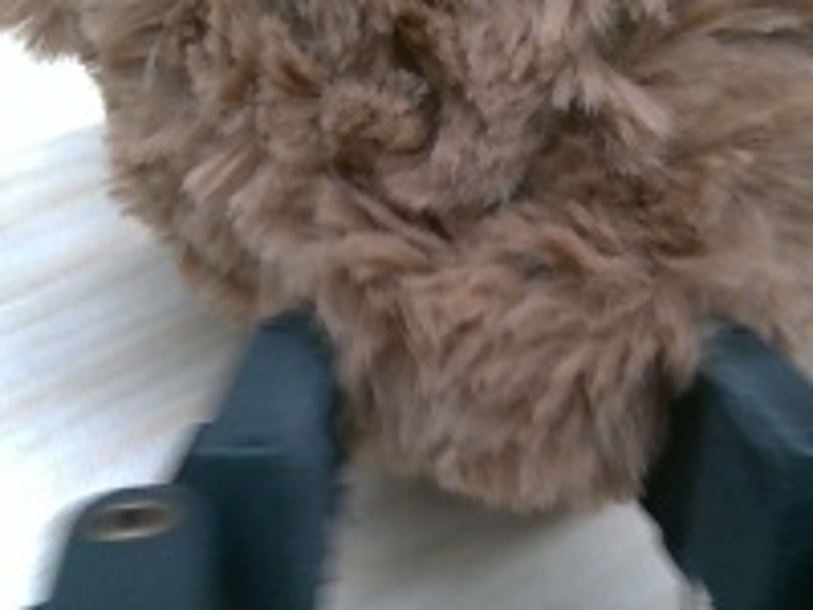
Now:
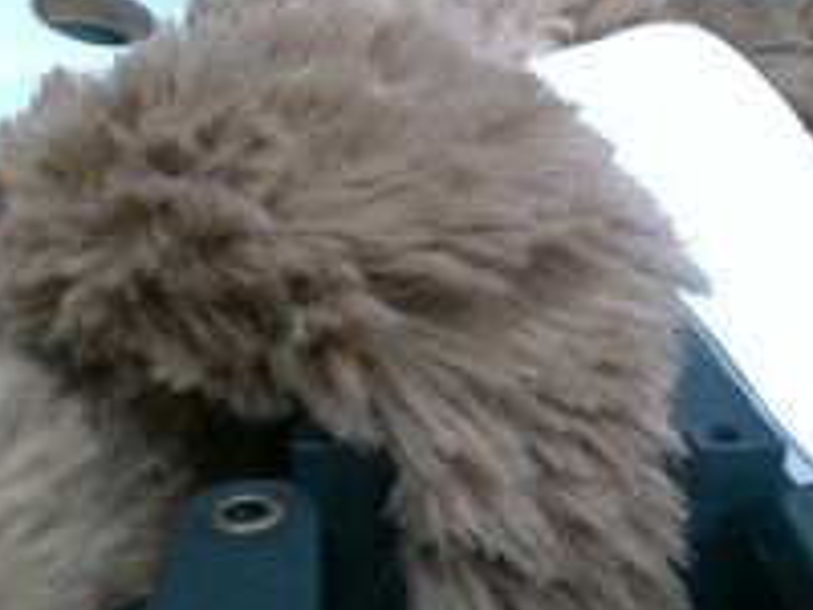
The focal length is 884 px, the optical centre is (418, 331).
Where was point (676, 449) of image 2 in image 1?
moved
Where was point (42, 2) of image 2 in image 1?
out of view
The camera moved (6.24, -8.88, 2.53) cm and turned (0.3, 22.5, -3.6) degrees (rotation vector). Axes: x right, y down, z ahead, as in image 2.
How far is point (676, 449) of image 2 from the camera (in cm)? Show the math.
Match in image 1: it moved, so can't triangulate
Estimated depth: about 7.9 cm
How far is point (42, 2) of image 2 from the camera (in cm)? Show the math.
Match in image 1: out of view, so can't triangulate
Estimated depth: about 36.1 cm
